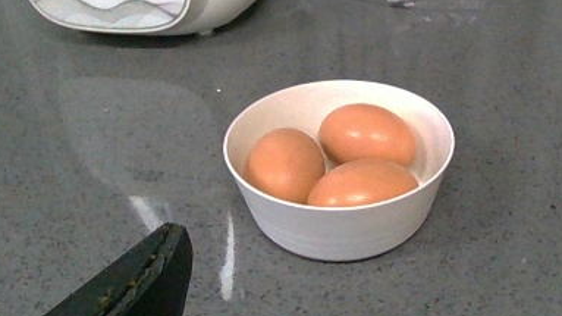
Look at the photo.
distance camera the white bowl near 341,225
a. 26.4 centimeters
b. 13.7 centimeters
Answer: a
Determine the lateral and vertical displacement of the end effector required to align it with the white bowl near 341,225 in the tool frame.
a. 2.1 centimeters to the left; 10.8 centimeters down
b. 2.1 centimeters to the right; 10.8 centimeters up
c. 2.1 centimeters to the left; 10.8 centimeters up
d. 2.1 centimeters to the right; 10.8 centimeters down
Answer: a
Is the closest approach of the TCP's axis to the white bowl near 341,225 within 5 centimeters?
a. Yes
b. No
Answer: b
